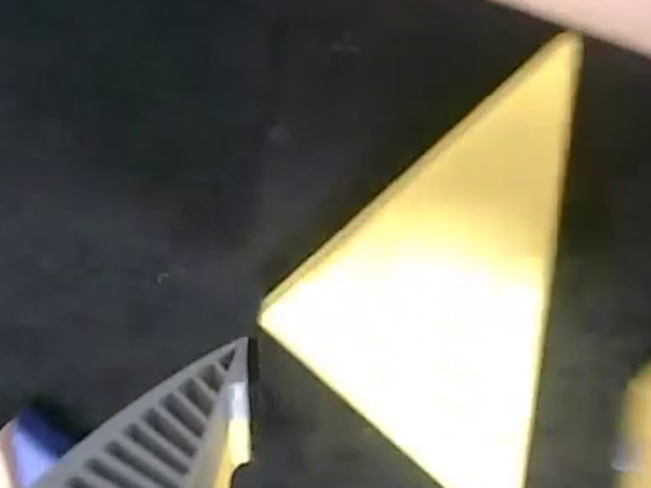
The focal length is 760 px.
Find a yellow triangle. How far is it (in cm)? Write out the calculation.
Location: (452, 301)
Edge pixels: (311, 256), (549, 289)
Apparent size = √((549 - 311)² + (289 - 256)²) = 240 px
Actual size ≈ 4.0 cm
Distance = focal length × actual size / apparent size = 760 × 4.0 / 240 = 12.7 cm
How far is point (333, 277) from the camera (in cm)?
12.9
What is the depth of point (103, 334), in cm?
14.7
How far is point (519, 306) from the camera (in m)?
0.127
